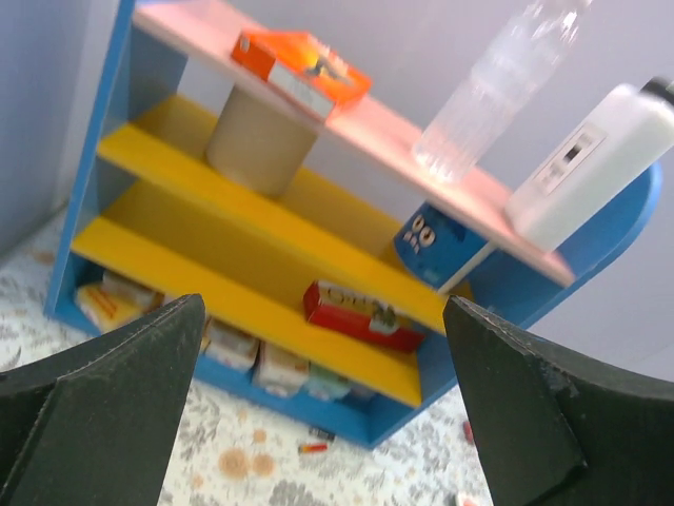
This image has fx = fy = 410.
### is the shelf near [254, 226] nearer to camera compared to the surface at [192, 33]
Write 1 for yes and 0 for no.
0

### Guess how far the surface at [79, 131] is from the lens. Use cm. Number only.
61.0

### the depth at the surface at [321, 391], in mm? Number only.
628

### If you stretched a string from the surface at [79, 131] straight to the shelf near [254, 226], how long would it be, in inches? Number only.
14.9

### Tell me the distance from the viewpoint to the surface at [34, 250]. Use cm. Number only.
58.8

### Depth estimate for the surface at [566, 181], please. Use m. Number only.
0.398

